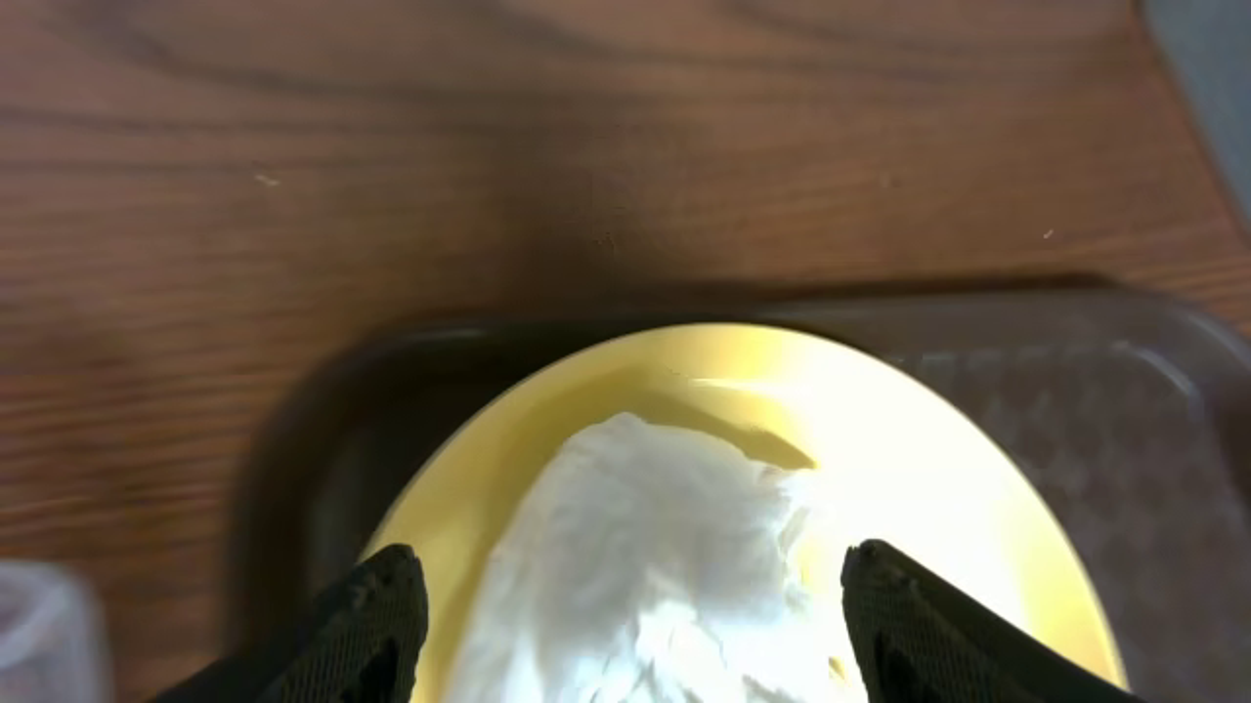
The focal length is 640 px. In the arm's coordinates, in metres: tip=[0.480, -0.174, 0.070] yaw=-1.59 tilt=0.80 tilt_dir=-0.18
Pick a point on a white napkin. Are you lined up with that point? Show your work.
White napkin: pixel (646, 604)
Where the gripper would land if lowered vertically: (594, 575)
Gap right in the image ≈ 0.011 m
Gap up in the image ≈ -0.006 m
Image right, in the arm's axes = (cos(yaw), sin(yaw)) = (cos(-1.59), sin(-1.59)) = (-0.019, -1.000)
Image up, in the arm's axes = (-sin(yaw), cos(yaw)) = (1.000, -0.019)
Move = gap right · image right + gap up · image up = 0.011 · (-0.019, -1.000) + (-0.006) · (1.000, -0.019) = (-0.006, -0.011) m
Target = tip + move = (0.480, -0.174) + (-0.006, -0.011) = (0.474, -0.185) m
Length of the move = √((-0.006)² + (-0.011)²) = 0.013 m
Lined up (within 0.02 m)? 0.013 < 0.02, so yes
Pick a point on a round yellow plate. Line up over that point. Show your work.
Round yellow plate: pixel (767, 387)
Where the gripper would land if lowered vertically: (594, 575)
Gap right in the image ≈ 0.047 m
Gap up in the image ≈ 0.048 m
Image right, in the arm's axes = (cos(yaw), sin(yaw)) = (cos(-1.59), sin(-1.59)) = (-0.019, -1.000)
Image up, in the arm's axes = (-sin(yaw), cos(yaw)) = (1.000, -0.019)
Move = gap right · image right + gap up · image up = 0.047 · (-0.019, -1.000) + 0.048 · (1.000, -0.019) = (0.047, -0.048) m
Target = tip + move = (0.480, -0.174) + (0.047, -0.048) = (0.527, -0.222) m
Length of the move = √(0.047² + (-0.048)²) = 0.067 m
Lined up already (within 0.02 m)? 0.067 ≥ 0.02, so no
